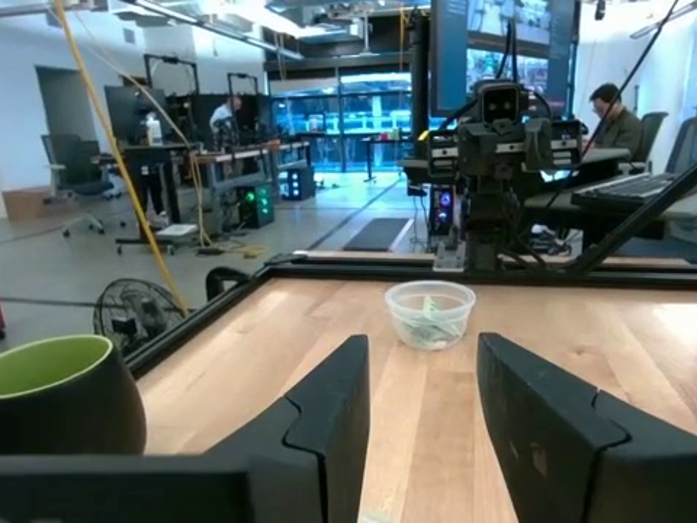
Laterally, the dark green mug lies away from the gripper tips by 21 centimetres to the left.
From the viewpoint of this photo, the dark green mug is 28 centimetres away.
